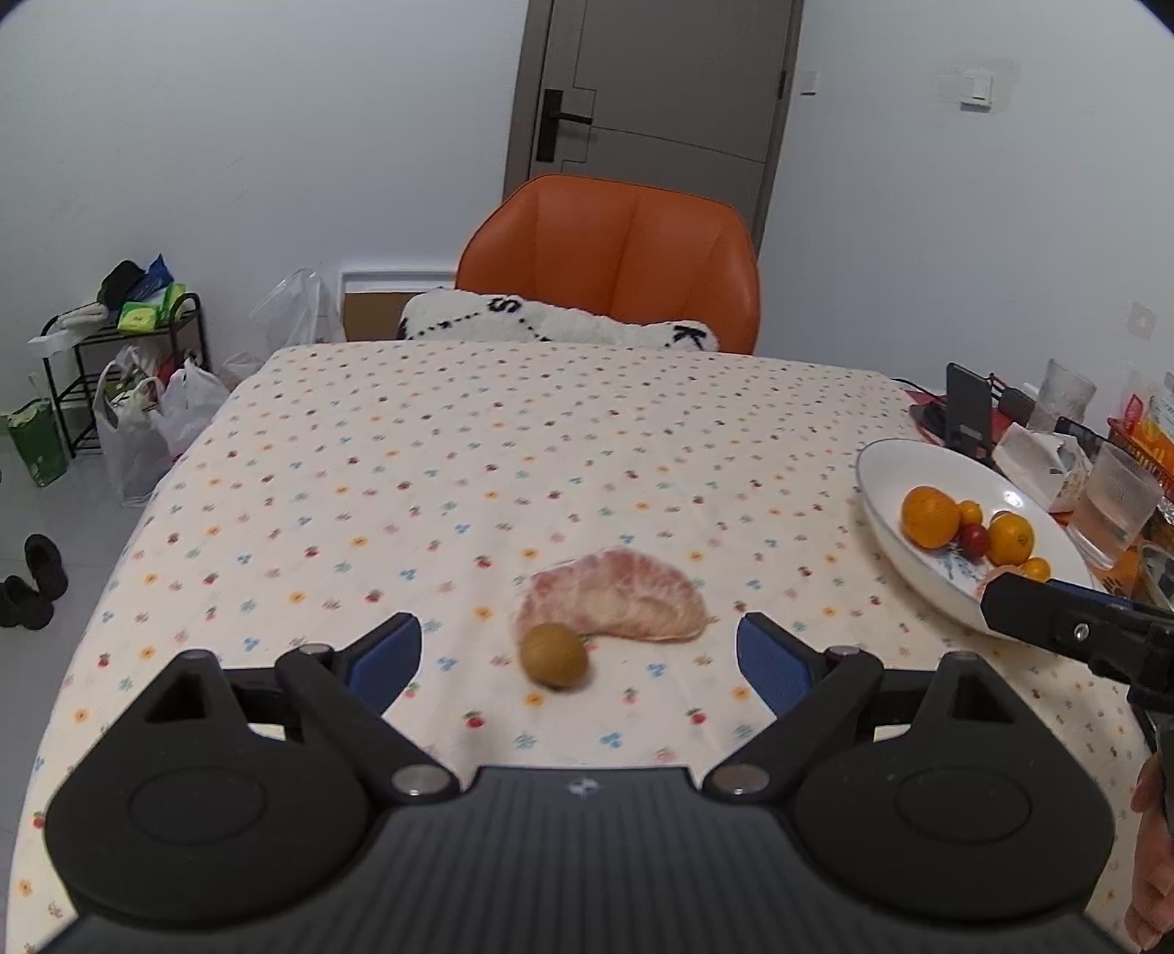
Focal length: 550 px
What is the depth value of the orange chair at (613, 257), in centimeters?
about 83.1cm
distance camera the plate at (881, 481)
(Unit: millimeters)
about 344mm
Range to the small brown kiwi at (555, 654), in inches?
about 8.0in
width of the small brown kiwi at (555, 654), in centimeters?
about 2.7cm
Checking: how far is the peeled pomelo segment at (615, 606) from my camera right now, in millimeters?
about 239mm
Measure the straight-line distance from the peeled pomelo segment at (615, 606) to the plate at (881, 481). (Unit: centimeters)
about 22.9cm
